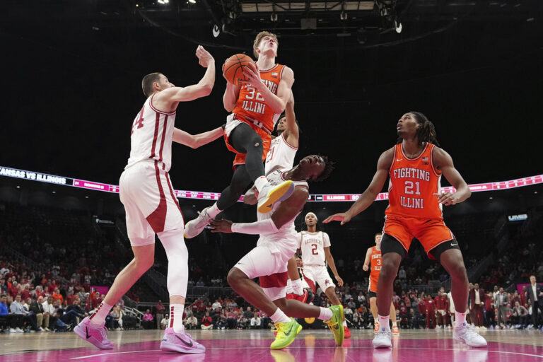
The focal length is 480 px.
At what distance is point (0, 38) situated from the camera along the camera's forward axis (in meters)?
22.6

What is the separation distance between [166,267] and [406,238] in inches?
997

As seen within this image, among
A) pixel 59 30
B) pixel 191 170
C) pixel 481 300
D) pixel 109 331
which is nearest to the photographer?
pixel 109 331

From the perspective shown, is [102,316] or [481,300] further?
[481,300]

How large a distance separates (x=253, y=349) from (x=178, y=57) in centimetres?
2066

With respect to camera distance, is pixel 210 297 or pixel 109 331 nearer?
pixel 109 331

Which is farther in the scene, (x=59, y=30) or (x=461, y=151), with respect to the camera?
(x=461, y=151)

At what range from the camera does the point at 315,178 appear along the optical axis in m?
5.07

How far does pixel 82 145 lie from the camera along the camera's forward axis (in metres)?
28.3

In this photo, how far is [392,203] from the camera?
5.21 metres

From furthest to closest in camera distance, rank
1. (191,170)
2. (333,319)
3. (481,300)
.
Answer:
(191,170) → (481,300) → (333,319)

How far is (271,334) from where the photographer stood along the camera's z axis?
456 inches

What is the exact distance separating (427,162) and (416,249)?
27901 mm

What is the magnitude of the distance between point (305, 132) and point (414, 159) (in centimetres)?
2489

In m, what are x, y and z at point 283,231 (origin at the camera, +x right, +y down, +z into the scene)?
(0.13, 0.51, 4.86)

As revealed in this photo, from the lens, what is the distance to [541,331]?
13266 mm

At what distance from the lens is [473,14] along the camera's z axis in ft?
64.1

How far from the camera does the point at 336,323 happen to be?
18.1 feet

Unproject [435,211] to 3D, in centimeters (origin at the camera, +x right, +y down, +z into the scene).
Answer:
(172, 32, 506)

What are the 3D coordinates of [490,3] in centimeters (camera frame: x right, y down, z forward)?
(862, -701, 1892)

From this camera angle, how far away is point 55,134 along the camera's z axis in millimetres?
27484

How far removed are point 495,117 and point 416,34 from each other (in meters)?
10.6

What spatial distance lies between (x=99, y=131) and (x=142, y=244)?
2585cm
